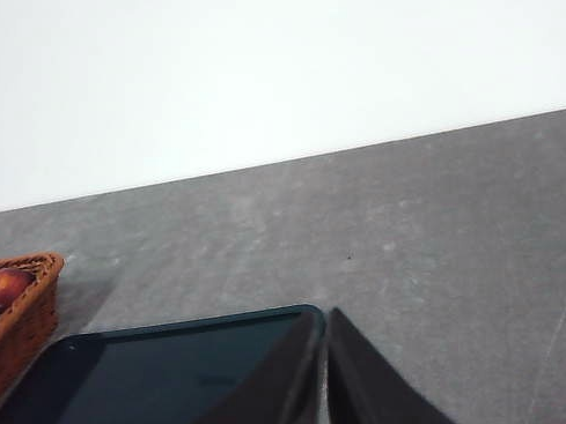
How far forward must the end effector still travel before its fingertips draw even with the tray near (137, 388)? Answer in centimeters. The tray near (137, 388): 23 cm.
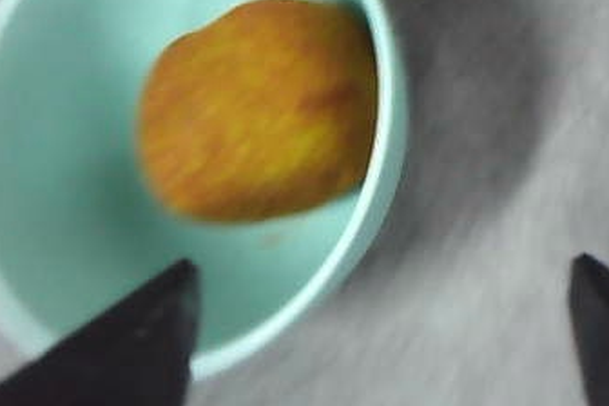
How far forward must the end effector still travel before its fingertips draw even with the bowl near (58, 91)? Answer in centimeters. The bowl near (58, 91): 11 cm.
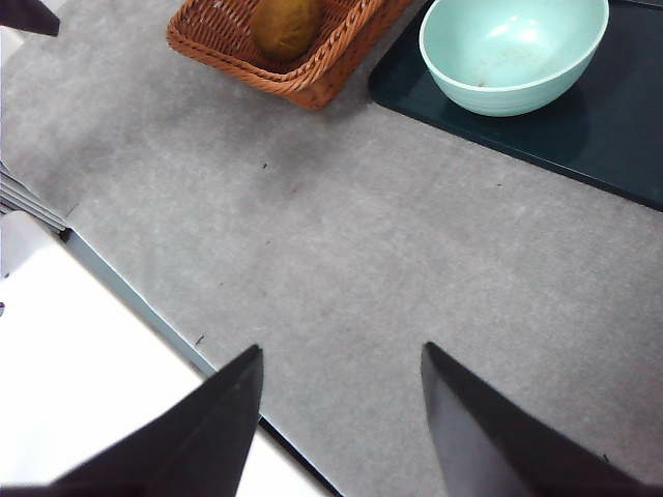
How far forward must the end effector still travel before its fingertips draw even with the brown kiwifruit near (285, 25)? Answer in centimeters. The brown kiwifruit near (285, 25): 35 cm.
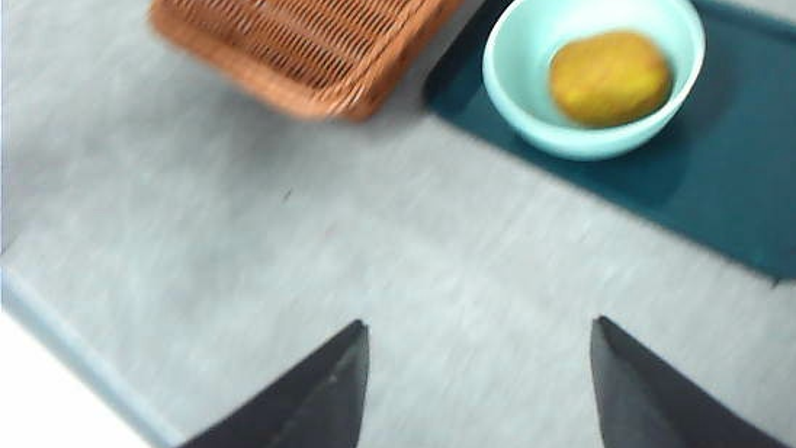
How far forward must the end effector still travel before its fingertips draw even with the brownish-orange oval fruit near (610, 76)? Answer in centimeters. The brownish-orange oval fruit near (610, 76): 27 cm.
